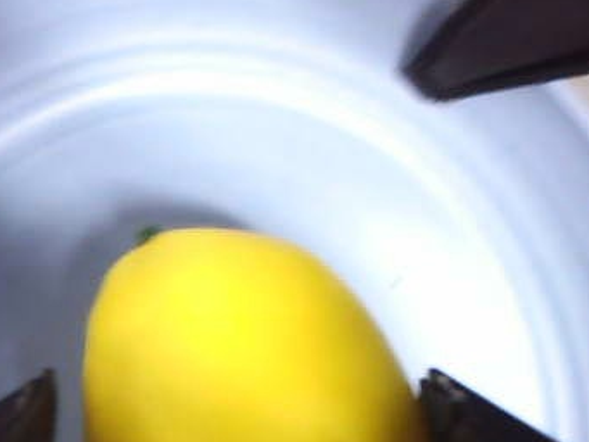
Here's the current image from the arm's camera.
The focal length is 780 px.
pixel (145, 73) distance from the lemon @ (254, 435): 4.8 inches
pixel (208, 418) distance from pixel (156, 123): 4.5 inches
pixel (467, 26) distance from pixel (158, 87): 3.6 inches
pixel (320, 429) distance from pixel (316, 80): 4.8 inches
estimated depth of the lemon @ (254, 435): 3.9 inches
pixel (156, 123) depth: 7.9 inches
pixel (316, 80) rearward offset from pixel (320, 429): 4.1 inches
